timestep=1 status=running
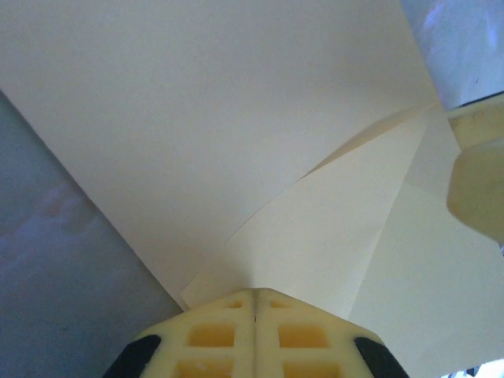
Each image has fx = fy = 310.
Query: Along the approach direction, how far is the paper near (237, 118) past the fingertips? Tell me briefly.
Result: 0.8 centimetres ahead.
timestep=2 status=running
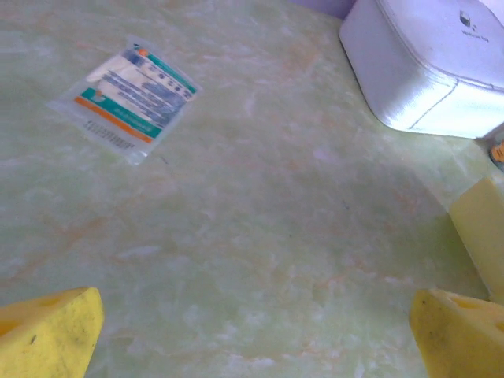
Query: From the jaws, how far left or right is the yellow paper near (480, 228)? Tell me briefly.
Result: Roughly 24.2 centimetres to the right.
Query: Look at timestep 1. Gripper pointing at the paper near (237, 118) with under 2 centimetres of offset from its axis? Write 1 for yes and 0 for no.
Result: 0
